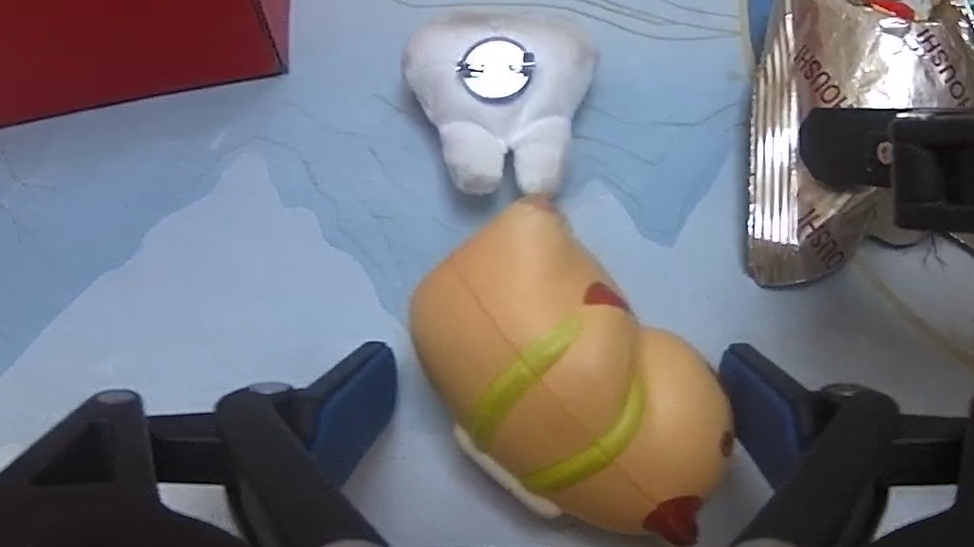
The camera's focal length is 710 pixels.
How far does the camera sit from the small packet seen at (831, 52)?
192 millimetres

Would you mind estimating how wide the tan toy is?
41 millimetres

